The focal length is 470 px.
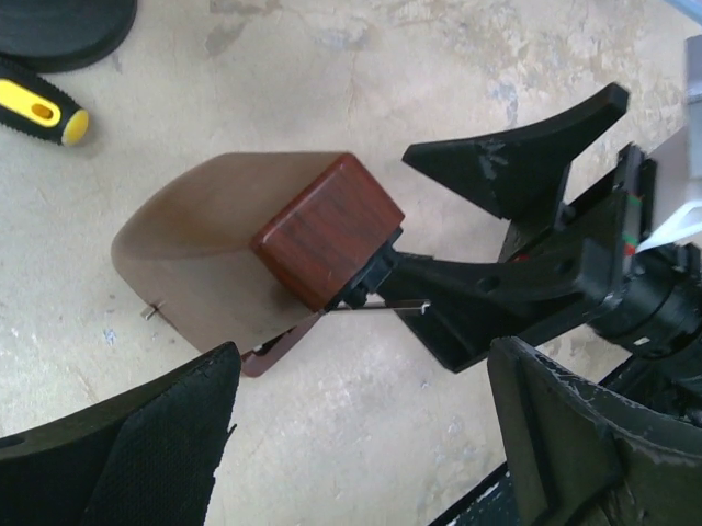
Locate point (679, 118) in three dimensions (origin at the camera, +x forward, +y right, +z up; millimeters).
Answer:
(498, 372, 164)

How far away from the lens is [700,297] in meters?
0.204

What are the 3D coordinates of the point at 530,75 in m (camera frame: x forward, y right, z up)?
(0.413, 0.163, 0.171)

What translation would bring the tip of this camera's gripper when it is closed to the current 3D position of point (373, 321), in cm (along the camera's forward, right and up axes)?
(19.2, 1.0, -1.6)

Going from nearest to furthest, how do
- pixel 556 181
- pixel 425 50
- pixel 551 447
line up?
pixel 551 447, pixel 556 181, pixel 425 50

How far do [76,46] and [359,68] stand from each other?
0.574 feet

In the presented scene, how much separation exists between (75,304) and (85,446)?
22.4cm

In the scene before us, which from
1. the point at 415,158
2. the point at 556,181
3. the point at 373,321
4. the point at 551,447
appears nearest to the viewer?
the point at 551,447

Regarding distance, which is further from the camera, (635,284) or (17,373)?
(17,373)

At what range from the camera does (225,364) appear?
0.447 feet

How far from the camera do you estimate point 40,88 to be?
246 millimetres

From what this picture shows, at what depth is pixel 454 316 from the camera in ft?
0.701

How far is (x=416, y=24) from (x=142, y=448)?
0.367m

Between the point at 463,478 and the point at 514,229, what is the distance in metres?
0.209

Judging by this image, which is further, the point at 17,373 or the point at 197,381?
the point at 17,373

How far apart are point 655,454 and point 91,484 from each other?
8.2 cm

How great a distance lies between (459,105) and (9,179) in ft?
0.995

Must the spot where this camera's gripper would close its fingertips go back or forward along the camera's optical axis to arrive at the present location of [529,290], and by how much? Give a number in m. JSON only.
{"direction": "forward", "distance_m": 0.023}

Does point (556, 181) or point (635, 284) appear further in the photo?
point (556, 181)

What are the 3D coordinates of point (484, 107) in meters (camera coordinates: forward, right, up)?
(0.390, 0.113, 0.131)

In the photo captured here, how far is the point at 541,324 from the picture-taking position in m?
0.180

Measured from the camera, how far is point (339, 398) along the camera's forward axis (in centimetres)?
32.6

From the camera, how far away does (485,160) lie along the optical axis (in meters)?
0.262

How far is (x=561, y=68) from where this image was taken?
0.429 m

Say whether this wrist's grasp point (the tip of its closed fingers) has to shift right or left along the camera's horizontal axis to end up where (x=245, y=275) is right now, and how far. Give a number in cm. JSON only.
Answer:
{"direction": "left", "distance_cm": 3.5}

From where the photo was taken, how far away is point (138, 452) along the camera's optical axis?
0.089 metres

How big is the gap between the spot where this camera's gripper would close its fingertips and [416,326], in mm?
89
